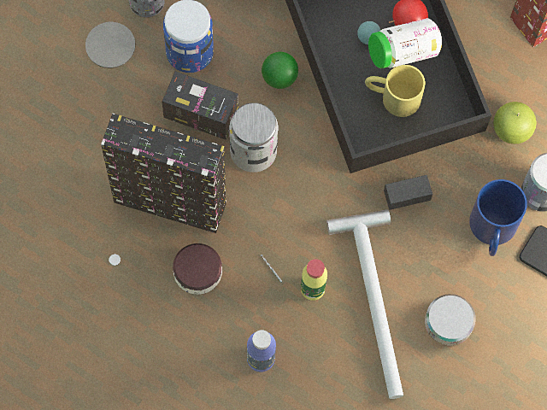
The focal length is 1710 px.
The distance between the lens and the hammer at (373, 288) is 9.7 ft.
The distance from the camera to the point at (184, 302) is 9.7 ft.
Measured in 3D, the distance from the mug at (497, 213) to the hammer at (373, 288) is 0.9 ft.
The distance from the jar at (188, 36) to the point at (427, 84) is 1.5 ft.
